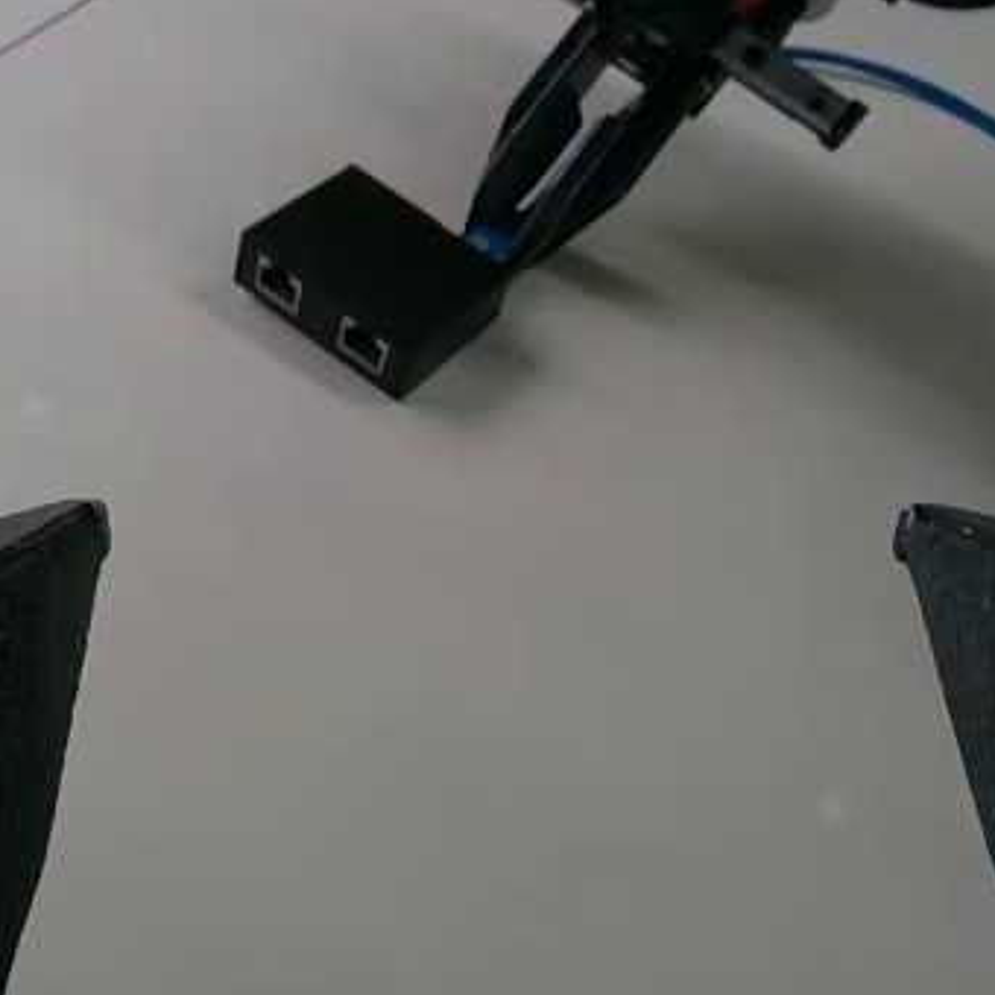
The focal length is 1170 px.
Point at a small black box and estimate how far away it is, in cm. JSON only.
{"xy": [352, 264], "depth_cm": 29.0}
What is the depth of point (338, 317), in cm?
28.4
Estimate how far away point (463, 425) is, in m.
0.284
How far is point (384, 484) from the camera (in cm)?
26.8
